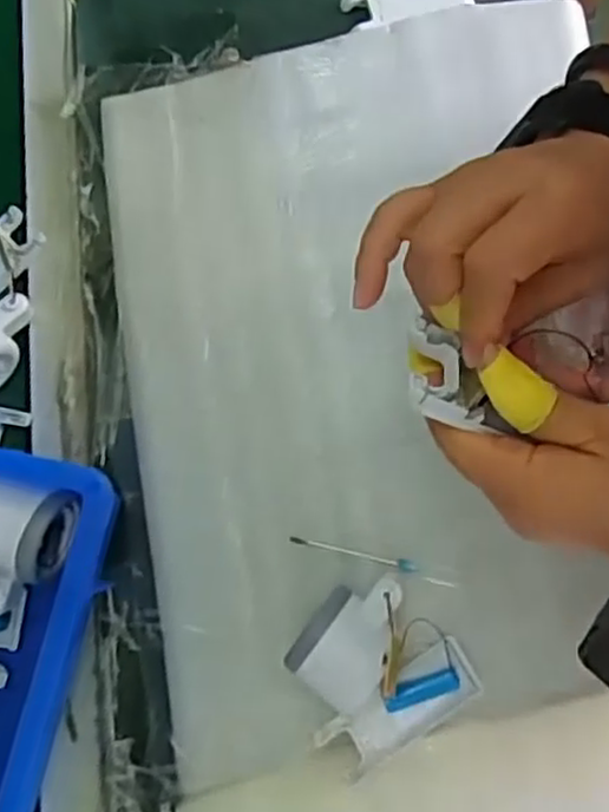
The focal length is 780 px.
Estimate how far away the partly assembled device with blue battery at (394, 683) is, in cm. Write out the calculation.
Edges: (313, 742), (461, 649)
Actual size across the line of sight ≈ 10.9 cm
Apparent size = √((461 − 313)² + (742 − 649)²) = 175 px
Depth = focal length × actual size / apparent size = 780 × 10.9 / 175 = 48.6 cm
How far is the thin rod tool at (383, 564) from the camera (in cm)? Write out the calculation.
Edges: (290, 535), (458, 582)
Actual size across the line of sight ≈ 11.7 cm
Apparent size = √((458 − 290)² + (582 − 535)²) = 174 px
Depth = focal length × actual size / apparent size = 780 × 11.7 / 174 = 52.4 cm
